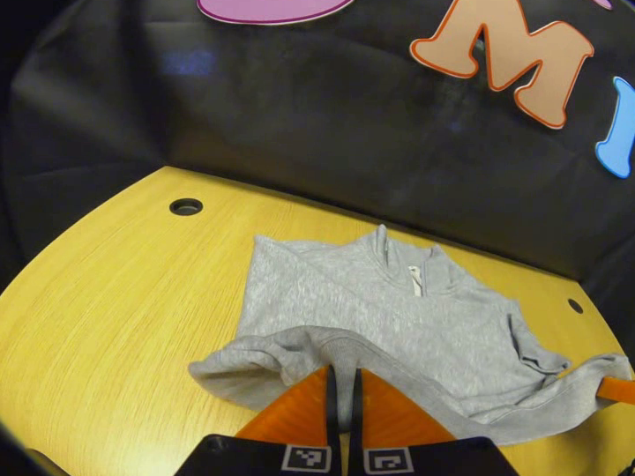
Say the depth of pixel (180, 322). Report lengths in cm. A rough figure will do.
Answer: 24 cm, roughly.
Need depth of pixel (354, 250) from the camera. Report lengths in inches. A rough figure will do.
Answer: Somewhere near 15 in.
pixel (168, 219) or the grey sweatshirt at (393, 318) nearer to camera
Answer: The grey sweatshirt at (393, 318) is closest.
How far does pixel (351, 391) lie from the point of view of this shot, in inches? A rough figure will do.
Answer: Pixel (351, 391) sits about 4 in away.
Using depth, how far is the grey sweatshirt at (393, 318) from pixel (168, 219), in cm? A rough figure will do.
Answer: They're about 34 cm apart.
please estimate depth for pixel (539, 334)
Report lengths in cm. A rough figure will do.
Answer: 32 cm or so.
